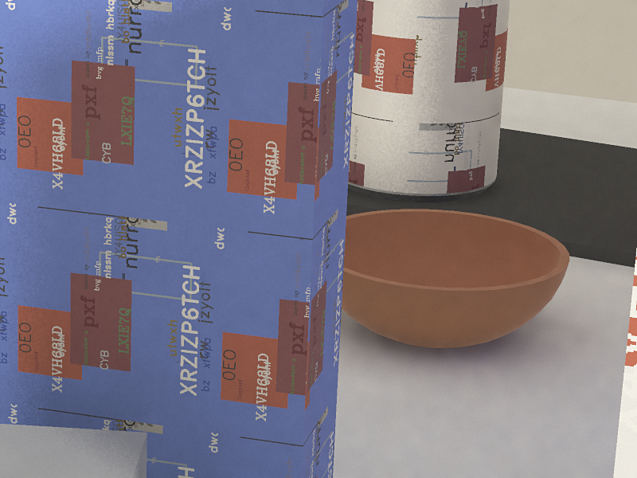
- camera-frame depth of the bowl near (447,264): 69 cm.
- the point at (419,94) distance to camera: 77 cm.
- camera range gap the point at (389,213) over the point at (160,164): 24 cm.
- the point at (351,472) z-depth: 54 cm.
